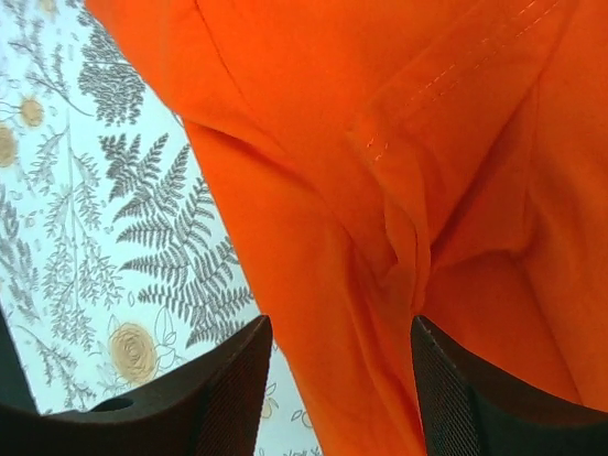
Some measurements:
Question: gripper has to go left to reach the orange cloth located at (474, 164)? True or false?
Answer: false

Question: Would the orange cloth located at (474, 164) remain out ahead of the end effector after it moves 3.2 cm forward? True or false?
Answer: true

